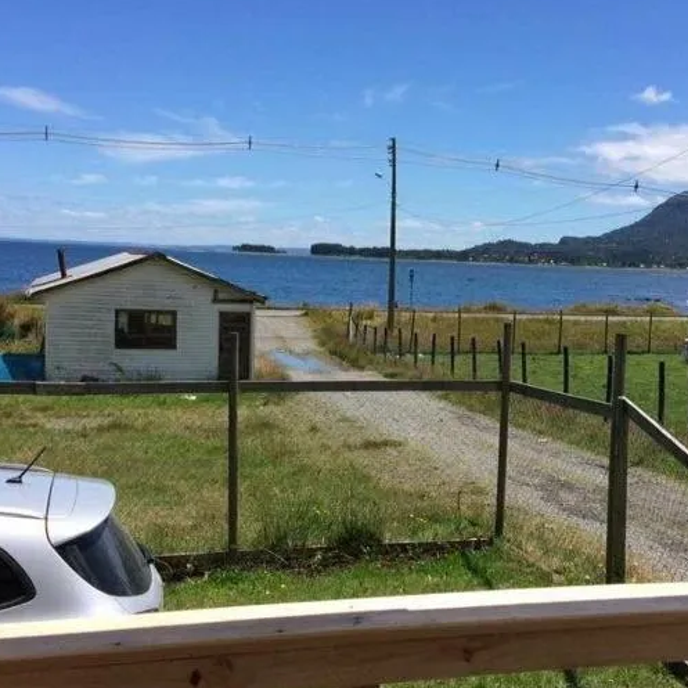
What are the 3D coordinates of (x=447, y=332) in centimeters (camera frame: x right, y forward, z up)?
(520, 4676, 55)

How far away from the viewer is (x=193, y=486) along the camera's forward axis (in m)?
10.7

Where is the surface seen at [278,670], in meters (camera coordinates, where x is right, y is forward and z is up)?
(-0.13, 1.85, -0.65)

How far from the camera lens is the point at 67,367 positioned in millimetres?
28324

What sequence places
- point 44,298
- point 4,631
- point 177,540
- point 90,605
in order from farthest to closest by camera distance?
point 44,298, point 177,540, point 90,605, point 4,631

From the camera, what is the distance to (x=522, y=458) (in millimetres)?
14266

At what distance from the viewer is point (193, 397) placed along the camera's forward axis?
2302 cm

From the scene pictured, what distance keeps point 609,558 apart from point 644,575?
1.26 m

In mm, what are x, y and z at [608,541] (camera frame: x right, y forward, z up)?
(1813, 6324, -1357)

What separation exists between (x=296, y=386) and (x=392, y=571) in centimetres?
182

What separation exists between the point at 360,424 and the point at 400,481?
5680 mm

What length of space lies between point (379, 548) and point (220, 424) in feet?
28.7

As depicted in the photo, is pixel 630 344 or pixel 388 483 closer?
pixel 388 483

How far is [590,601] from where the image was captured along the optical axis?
202 centimetres

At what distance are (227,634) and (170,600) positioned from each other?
16.8 feet

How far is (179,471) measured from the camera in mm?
11658

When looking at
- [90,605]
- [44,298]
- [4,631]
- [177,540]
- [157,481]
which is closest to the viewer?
[4,631]

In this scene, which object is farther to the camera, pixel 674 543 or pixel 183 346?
pixel 183 346

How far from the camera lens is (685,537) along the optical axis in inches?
376

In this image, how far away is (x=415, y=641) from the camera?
190 centimetres

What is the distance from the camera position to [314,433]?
15.3 metres

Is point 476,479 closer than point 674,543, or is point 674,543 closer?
point 674,543

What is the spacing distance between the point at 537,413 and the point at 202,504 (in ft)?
30.1
